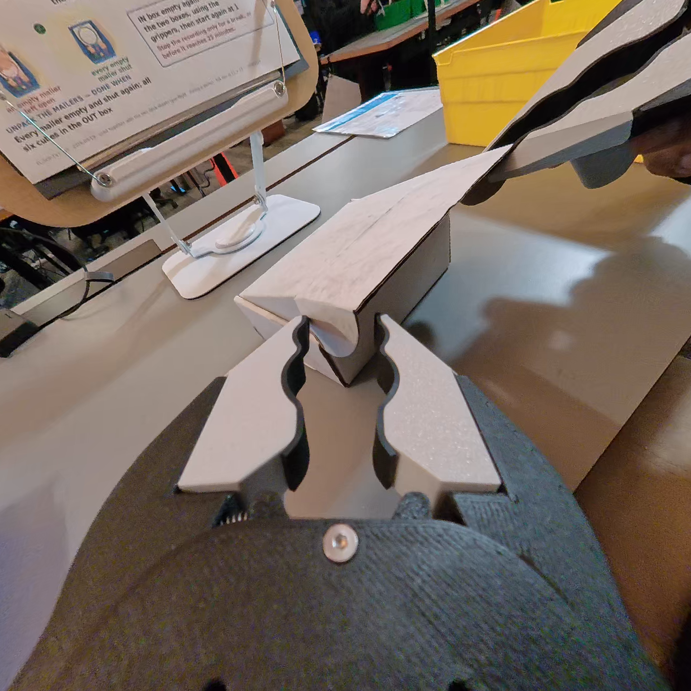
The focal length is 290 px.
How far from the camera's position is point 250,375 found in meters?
0.094

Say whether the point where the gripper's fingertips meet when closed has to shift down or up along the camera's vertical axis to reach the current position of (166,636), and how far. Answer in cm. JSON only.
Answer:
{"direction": "down", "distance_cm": 5.5}

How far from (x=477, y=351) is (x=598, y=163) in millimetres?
128

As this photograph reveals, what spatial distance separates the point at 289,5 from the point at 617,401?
459 mm

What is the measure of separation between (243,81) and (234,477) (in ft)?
1.229

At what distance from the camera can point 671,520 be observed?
17.9cm

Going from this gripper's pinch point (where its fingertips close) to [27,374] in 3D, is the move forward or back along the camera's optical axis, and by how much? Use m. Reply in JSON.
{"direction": "forward", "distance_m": 0.209}

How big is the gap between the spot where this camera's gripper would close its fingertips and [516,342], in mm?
126

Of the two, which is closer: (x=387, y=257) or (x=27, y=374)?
(x=387, y=257)

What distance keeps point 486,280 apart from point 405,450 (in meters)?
0.215

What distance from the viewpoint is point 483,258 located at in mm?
259

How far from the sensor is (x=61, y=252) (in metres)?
1.560

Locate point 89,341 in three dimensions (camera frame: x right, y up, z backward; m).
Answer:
(-0.327, 0.005, -0.371)

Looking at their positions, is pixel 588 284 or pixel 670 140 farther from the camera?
pixel 588 284

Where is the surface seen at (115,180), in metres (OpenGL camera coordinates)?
(-0.197, 0.141, -0.248)

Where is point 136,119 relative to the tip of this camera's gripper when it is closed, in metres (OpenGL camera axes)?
(-0.184, 0.184, -0.102)

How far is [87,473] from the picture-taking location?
234mm

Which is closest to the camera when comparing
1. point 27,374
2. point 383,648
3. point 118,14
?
point 383,648

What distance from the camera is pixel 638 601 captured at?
0.163 meters

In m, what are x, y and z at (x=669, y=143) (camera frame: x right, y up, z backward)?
(0.171, 0.106, -0.153)

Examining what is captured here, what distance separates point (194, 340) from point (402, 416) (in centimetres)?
28.9

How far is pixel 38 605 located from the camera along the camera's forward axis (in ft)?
0.584

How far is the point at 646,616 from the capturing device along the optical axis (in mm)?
159

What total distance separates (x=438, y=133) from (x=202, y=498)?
589 mm

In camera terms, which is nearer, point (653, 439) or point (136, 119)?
point (653, 439)

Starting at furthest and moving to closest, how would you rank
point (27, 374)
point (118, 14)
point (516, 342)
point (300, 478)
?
point (27, 374), point (118, 14), point (516, 342), point (300, 478)

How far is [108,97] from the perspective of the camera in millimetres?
245
